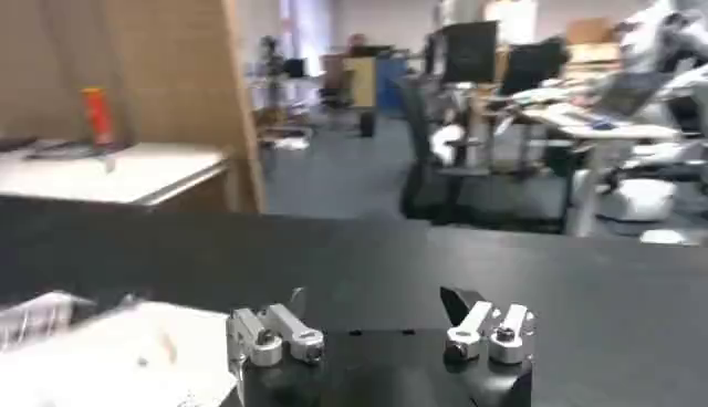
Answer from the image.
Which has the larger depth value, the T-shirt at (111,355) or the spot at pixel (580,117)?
The spot at pixel (580,117)
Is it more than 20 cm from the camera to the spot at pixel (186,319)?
Yes
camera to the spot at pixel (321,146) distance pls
Approx. 505.2 cm
